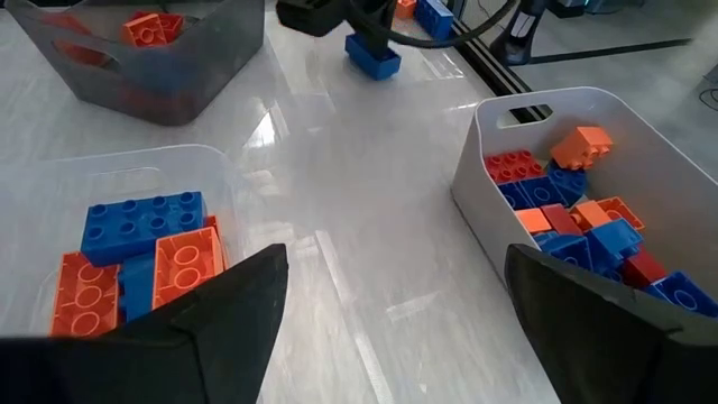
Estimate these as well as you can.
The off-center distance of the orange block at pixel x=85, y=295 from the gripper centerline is 17 centimetres to the left.
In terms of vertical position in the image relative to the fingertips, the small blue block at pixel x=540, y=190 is further up.
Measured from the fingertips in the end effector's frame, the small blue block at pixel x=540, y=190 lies 14 centimetres to the right, 4 centimetres down and 19 centimetres forward.
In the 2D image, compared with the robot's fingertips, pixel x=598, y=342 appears lower.
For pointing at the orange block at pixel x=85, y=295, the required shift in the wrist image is down.
